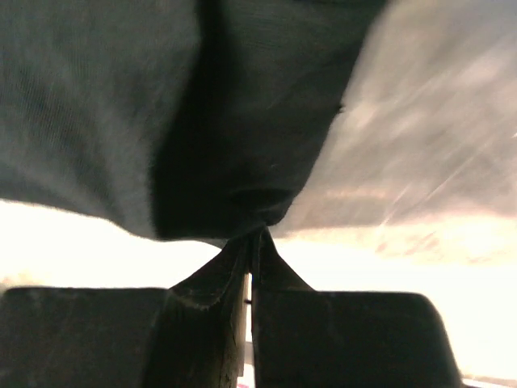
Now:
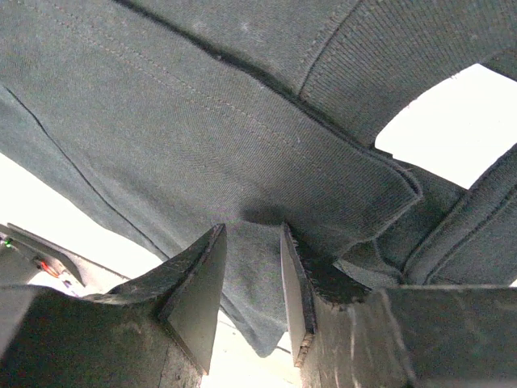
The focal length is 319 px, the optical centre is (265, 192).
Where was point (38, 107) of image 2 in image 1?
out of view
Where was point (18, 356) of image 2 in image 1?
on the gripper
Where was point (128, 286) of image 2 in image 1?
on the gripper
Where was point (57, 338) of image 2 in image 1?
on the gripper
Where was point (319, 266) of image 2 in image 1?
on the gripper
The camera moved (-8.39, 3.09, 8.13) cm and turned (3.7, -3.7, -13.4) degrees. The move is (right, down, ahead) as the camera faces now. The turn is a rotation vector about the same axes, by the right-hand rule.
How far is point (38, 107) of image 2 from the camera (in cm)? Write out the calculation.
In image 1: out of view, so can't triangulate
Depth ≈ 17.1 cm
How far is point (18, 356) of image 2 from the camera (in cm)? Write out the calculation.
In image 1: it moves with the camera, so can't triangulate
Depth ≈ 3.2 cm
